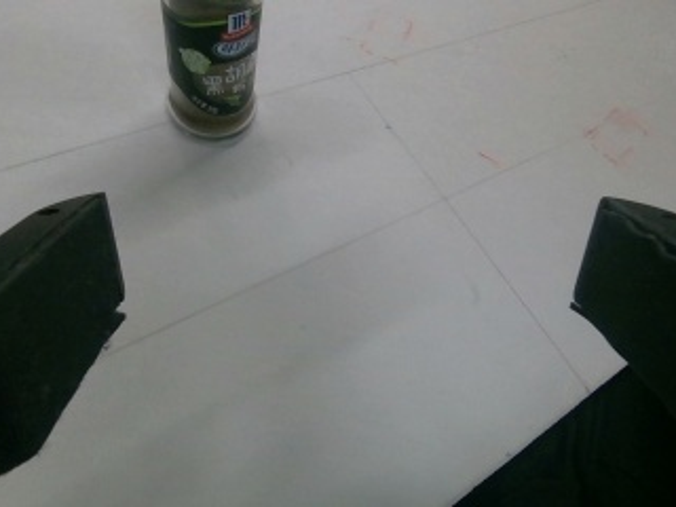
Q: The spice jar at (210,66) — depth?
A: ~17.6 centimeters.
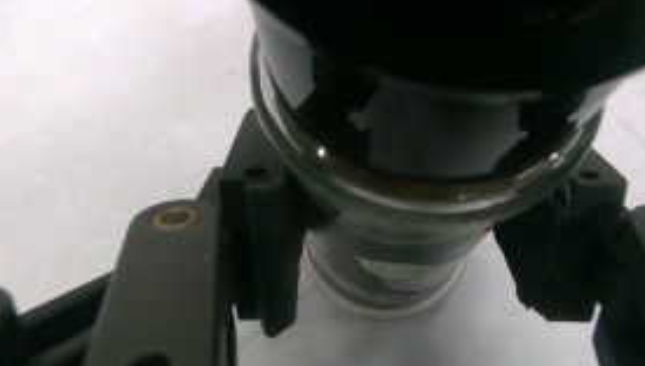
Q: The surface at (92,62) — depth?
A: ~16.1 centimeters.
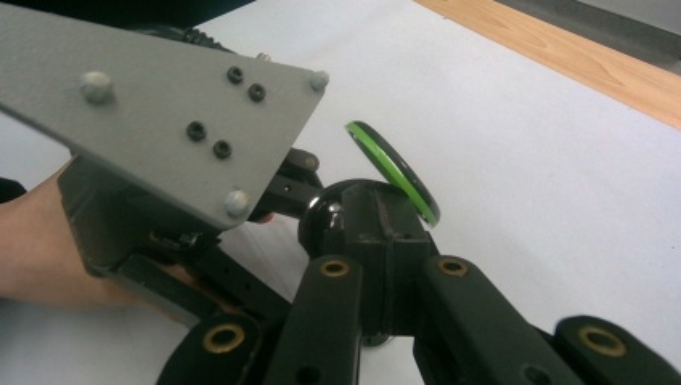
Q: The surface at (456,64) — depth?
A: ~32.6 centimeters.
